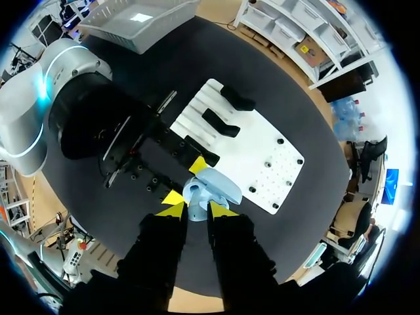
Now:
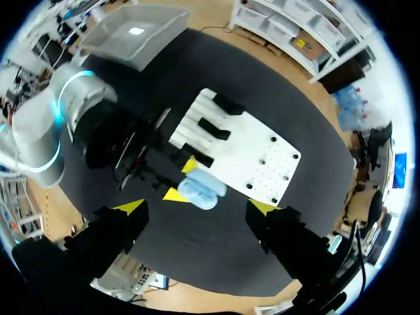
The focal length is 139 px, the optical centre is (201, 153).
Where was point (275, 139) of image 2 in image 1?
[281, 141]
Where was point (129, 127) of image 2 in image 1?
[123, 110]
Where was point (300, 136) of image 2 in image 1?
[305, 141]
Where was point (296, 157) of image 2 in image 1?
[301, 162]
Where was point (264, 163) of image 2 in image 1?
[269, 165]
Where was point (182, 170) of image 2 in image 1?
[190, 170]
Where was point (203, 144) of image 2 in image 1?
[205, 138]
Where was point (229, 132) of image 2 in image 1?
[239, 129]
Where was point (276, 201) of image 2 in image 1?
[277, 206]
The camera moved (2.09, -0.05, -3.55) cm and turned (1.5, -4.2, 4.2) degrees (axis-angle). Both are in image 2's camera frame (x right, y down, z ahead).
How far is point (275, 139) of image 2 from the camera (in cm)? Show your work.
Same point in image 1: (281, 141)
Lens distortion: too large to triangulate
Depth ≈ 28.2 cm
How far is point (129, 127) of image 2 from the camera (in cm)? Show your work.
Same point in image 1: (123, 110)
Lens distortion: too large to triangulate
Depth ≈ 15.0 cm
